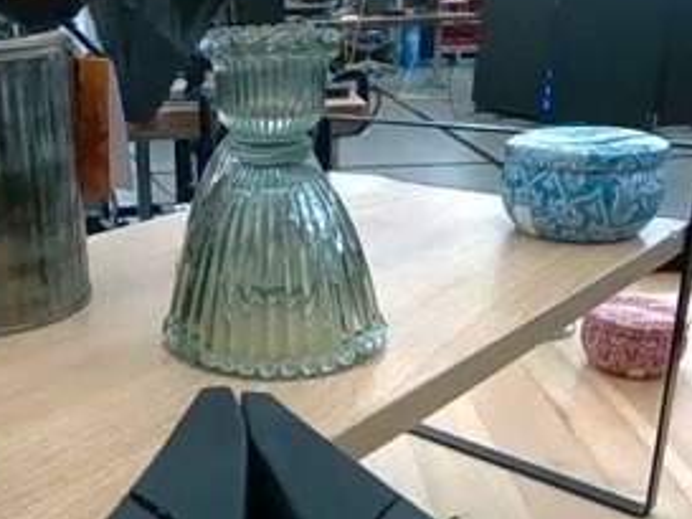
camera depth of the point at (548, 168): 35.8 cm
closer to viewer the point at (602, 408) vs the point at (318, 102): the point at (318, 102)
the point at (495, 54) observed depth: 489.8 cm
